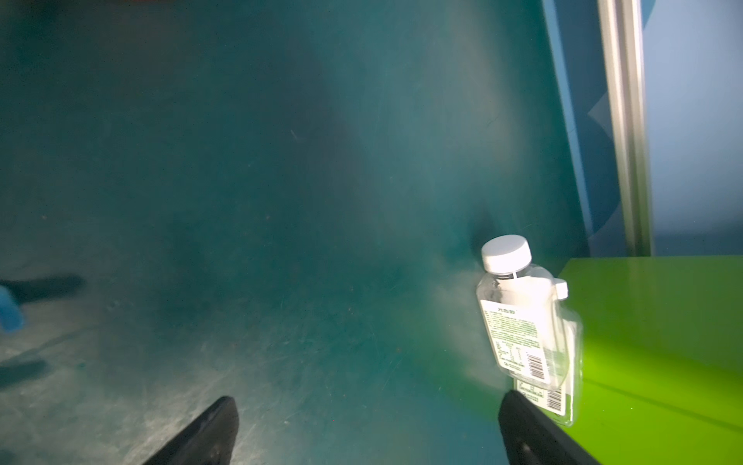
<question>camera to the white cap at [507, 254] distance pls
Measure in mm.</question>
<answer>241 millimeters.</answer>
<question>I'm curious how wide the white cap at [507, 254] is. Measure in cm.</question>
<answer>4.3 centimeters.</answer>
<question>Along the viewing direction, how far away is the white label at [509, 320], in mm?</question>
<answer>255 millimeters.</answer>
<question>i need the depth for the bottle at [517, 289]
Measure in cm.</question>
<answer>24.7 centimeters.</answer>
